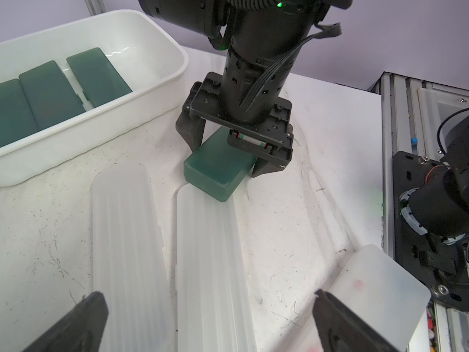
Input: Quick one: fingertip distance to the translucent dark green pencil case located at column 210, row 168? In mm, please.
Output: around 182 mm
Input: How much should the hand move in the plane normal to the approach direction to point right at the white storage box located at column 55, row 130? In mm, please.
Output: left: 197 mm; up: 26 mm
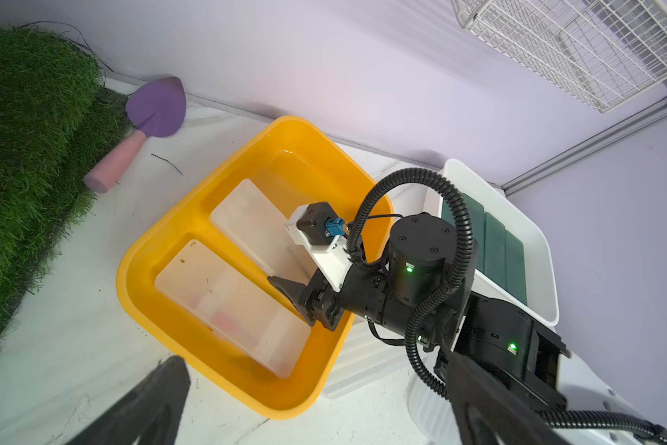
Input: Quick one: fingertip distance to the frosted case located at column 253, row 227? In mm, please.
Output: around 292 mm
Input: How much should the hand move in the plane normal to the approach direction to point right at the purple-headed trowel located at column 157, row 105? In mm, please.
Output: left: 249 mm; up: 56 mm
